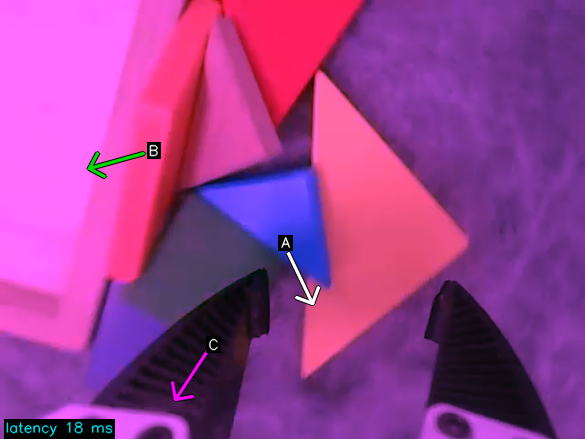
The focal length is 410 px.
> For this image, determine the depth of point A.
0.130 m.
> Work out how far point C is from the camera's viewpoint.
0.080 m.
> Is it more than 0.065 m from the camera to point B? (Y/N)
Y.
